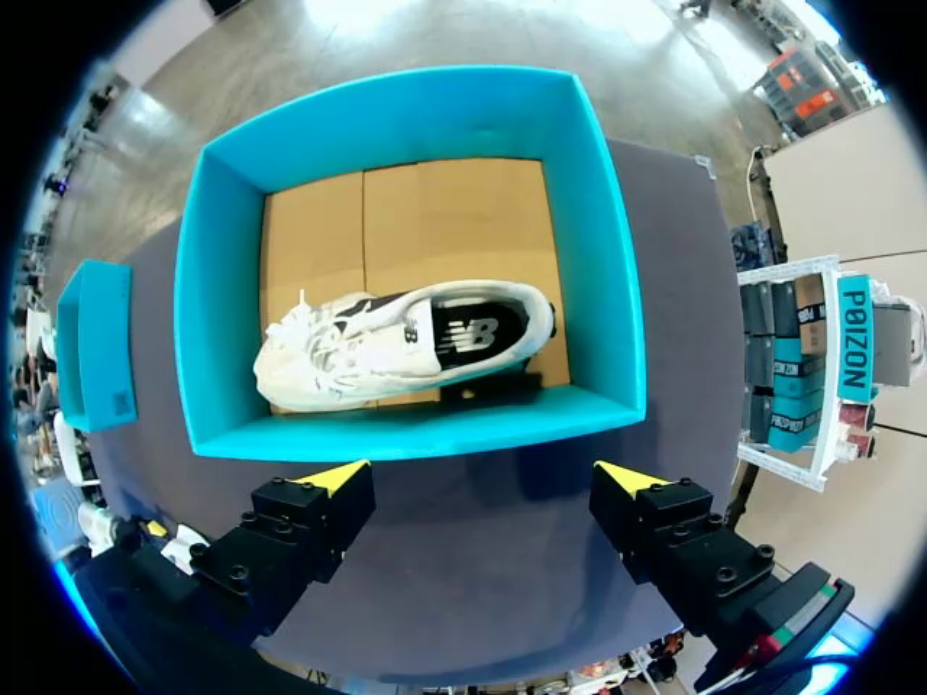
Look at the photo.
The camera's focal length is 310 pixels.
> What would you say the width of the shoe at pixel (345,354) is?
0.070 m, roughly.
> What depth does the camera see the black insole at pixel (474,332) at?
It's roughly 0.267 m from the lens.
